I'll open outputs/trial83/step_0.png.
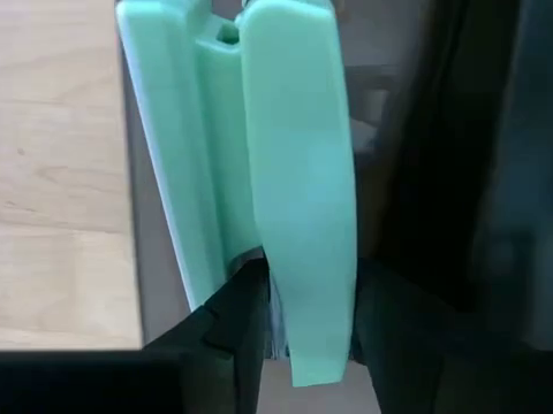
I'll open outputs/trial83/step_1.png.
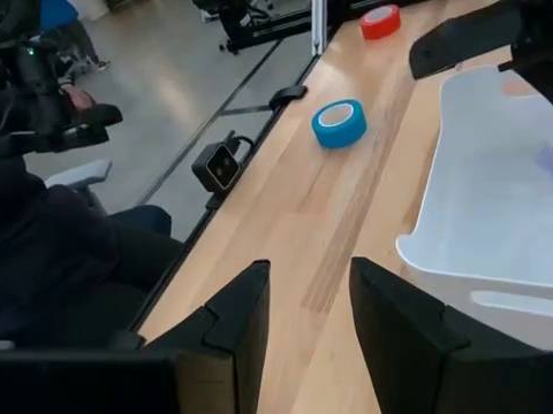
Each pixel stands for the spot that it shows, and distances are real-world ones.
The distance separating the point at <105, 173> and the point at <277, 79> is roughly 1905 mm.
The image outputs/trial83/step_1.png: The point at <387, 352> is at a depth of 79 mm.
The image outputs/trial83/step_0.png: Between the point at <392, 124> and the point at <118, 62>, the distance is 102 mm.
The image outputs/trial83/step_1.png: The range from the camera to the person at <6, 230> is 595 mm.
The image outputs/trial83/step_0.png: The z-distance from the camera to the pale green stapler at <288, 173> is 82 mm.
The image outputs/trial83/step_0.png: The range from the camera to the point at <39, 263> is 151 mm.
